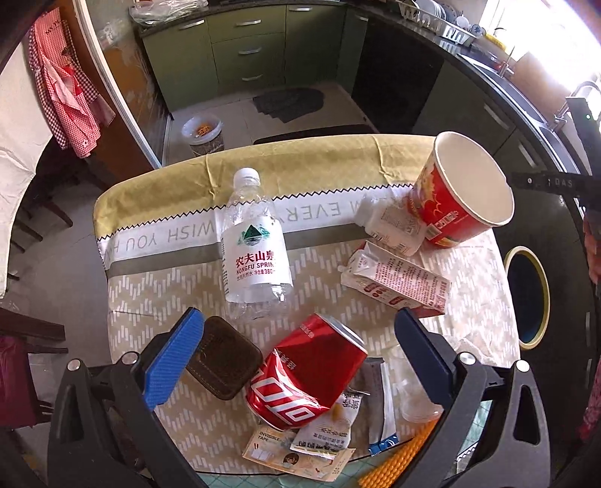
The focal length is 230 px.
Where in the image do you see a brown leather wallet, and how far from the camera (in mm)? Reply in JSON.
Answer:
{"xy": [225, 360], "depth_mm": 202}

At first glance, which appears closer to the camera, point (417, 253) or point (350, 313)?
point (350, 313)

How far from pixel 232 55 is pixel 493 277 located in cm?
164.9

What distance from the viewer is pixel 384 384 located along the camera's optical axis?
186mm

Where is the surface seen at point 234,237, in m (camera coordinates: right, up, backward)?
(-0.060, 0.008, -0.213)

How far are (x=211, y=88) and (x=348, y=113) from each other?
97.6cm

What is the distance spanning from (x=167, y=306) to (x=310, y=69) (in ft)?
5.763

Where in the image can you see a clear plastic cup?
(417, 390)

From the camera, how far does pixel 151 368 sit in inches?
2.41

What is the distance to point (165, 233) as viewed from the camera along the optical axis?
0.883 ft

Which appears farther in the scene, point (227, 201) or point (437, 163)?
point (227, 201)

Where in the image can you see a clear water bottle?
(255,240)

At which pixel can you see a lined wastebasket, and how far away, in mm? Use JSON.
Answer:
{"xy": [203, 135], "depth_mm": 1090}

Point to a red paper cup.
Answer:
(458,195)

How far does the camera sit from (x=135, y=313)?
8.98 inches

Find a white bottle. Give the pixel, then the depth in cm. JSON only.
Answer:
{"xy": [391, 225], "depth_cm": 23.8}

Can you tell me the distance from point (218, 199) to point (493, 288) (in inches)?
16.64

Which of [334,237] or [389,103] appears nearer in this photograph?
[334,237]

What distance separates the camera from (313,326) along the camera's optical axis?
188mm

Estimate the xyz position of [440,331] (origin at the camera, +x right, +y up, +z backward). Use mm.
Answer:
(177, -106, -235)

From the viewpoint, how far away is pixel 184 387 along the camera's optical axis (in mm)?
203

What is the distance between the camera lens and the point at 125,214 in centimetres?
27.3

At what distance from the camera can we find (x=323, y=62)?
1.284 metres
